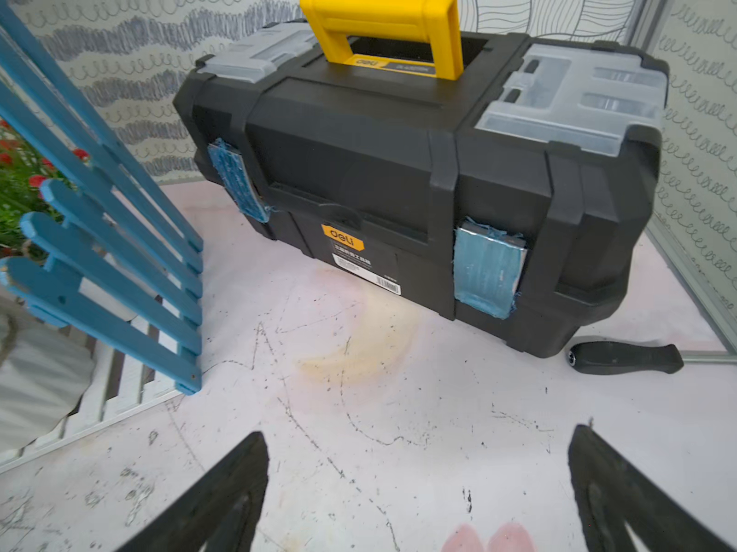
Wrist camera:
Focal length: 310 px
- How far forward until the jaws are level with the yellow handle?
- 18.9 cm
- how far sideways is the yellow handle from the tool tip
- left: 1.1 cm
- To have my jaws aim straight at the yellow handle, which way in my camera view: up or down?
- up
